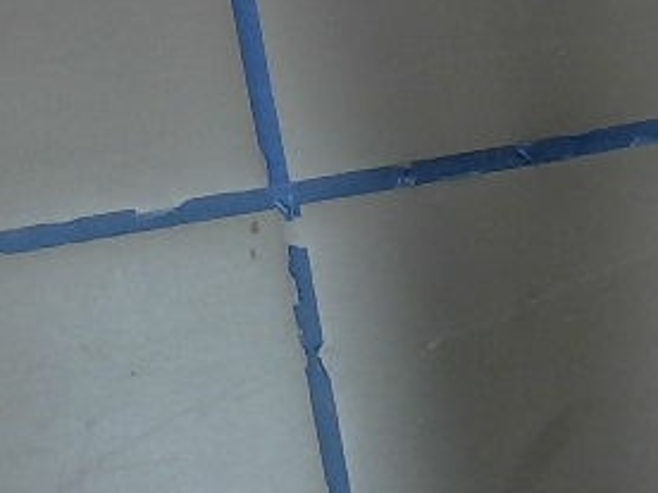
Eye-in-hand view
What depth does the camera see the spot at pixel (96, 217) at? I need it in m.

0.473

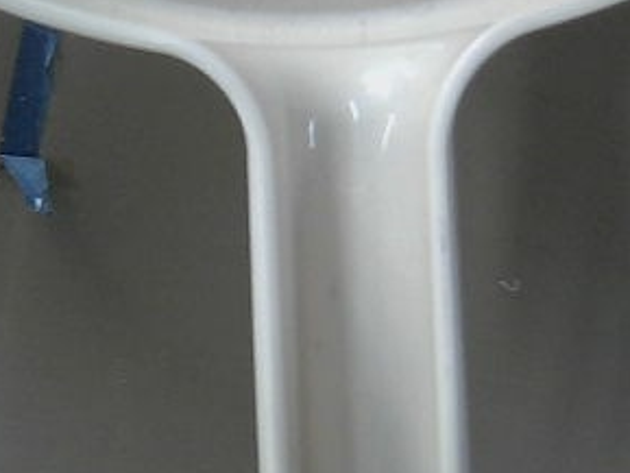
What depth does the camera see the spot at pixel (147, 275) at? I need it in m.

0.265

